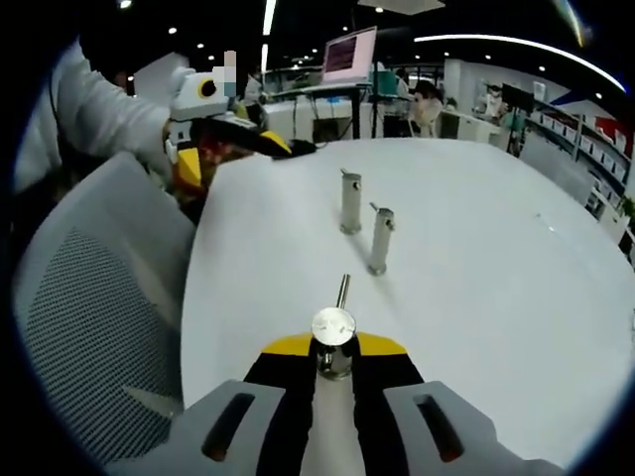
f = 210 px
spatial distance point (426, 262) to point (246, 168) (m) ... 0.402
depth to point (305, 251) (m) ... 0.213
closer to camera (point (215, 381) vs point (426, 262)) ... point (215, 381)
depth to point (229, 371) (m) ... 0.119
